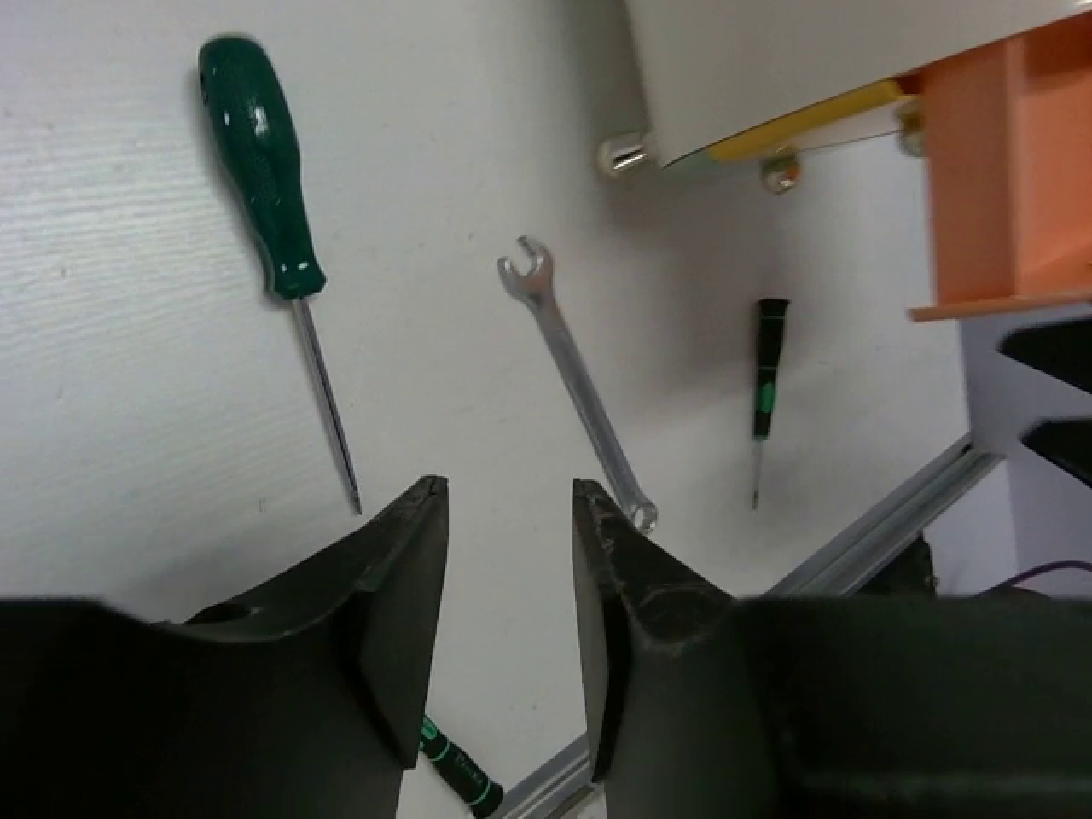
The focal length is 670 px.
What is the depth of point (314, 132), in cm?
28.7
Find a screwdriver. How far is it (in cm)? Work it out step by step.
Location: (241, 89)
Edges: (226, 37), (360, 513)
Size in pixels = √((360 - 226)² + (513 - 37)²) = 495 px
Actual size ≈ 19.7 cm
Distance = focal length × actual size / size in pixels = 670 × 19.7 / 495 = 26.7 cm
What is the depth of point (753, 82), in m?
0.26
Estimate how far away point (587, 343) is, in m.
0.38
